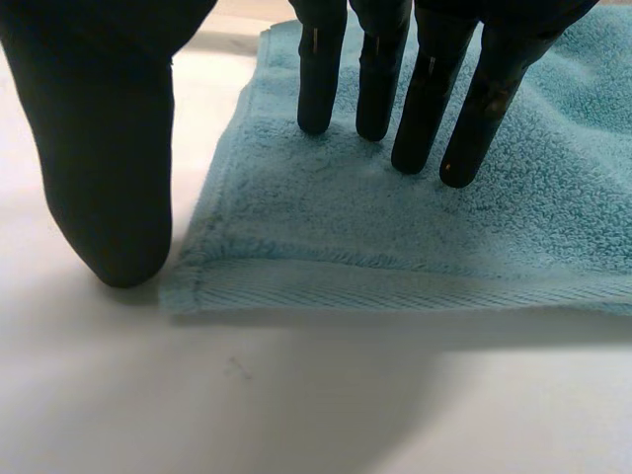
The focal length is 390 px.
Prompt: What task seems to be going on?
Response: Handling or folding a towel

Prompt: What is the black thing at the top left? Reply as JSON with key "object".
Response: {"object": "robot hand thumb"}

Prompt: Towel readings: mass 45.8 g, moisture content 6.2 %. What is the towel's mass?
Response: 45.8 g

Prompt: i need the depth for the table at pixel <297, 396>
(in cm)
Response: Approximately 15.4 centimetres

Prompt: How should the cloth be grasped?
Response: Pinch its edge or corner gently between the thumb and fingers, then lift slowly.

